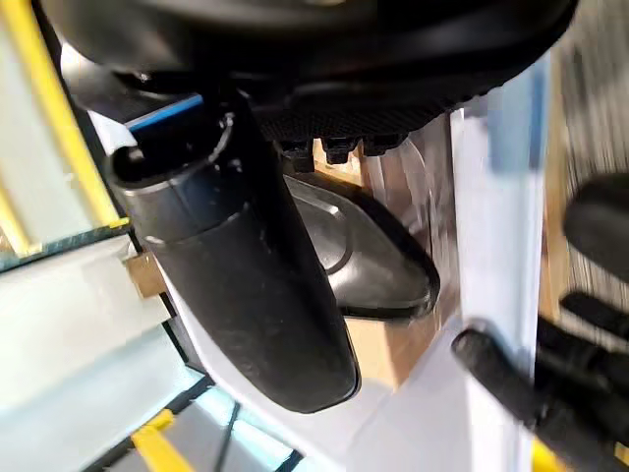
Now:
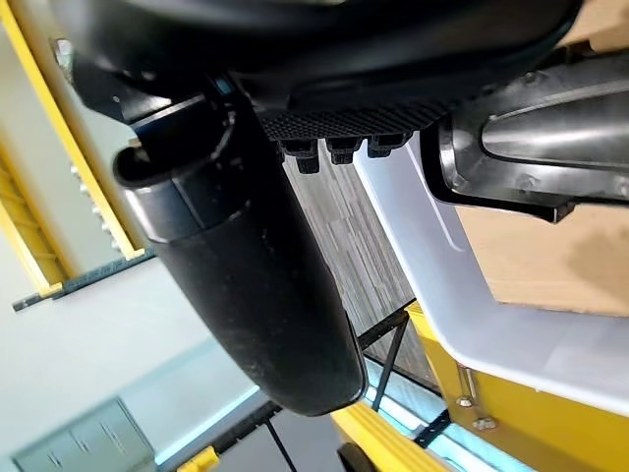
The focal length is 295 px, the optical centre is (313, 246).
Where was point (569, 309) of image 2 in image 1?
hidden
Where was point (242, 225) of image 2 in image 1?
on the gripper
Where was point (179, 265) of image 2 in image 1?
on the gripper
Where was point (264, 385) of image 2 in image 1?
on the gripper
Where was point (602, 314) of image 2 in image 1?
hidden
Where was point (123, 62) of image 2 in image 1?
on the gripper
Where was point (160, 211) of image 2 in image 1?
on the gripper
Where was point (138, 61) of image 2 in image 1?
on the gripper
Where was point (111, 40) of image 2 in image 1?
on the gripper
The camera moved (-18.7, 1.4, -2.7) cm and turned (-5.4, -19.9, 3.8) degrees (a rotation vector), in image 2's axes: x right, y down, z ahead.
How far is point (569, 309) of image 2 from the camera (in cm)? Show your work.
In image 1: hidden, so can't triangulate
Depth by eye ≈ 34.0 cm
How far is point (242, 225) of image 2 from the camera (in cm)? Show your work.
In image 1: it moves with the camera, so can't triangulate
Depth by eye ≈ 5.5 cm
